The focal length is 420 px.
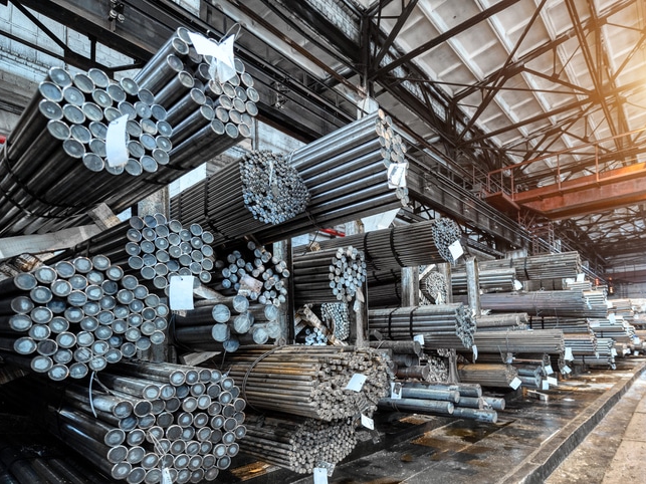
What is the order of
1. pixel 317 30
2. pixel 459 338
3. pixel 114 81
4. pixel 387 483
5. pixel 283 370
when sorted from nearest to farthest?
1. pixel 114 81
2. pixel 283 370
3. pixel 387 483
4. pixel 459 338
5. pixel 317 30

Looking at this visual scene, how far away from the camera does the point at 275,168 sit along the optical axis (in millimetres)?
2963

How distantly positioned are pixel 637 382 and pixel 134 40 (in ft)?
39.9

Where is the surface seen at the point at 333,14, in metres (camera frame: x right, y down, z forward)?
(0.16, -3.64, 6.76)

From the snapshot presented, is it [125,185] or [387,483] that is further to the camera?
[387,483]

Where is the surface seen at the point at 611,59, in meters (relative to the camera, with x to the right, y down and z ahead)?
(6.26, -3.96, 8.94)

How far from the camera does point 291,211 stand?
3.01 meters

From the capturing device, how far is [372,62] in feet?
23.6

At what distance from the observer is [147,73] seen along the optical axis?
2083 millimetres

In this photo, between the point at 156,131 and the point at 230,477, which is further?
the point at 230,477

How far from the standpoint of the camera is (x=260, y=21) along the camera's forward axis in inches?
201

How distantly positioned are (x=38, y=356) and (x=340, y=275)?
2.53 meters

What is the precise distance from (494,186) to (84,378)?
12.4 m

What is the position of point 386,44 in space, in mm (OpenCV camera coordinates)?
(1028, -3197, 6807)

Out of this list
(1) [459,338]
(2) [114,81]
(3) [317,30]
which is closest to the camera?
(2) [114,81]

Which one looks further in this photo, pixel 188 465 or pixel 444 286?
pixel 444 286

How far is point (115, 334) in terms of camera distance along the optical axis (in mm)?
2121

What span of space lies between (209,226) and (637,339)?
53.7ft

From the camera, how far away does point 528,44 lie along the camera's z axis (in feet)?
26.9

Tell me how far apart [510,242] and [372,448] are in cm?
906

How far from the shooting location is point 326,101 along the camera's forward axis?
5631 millimetres

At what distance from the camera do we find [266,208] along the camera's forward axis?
2.90 meters

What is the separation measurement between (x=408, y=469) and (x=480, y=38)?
7.54 m
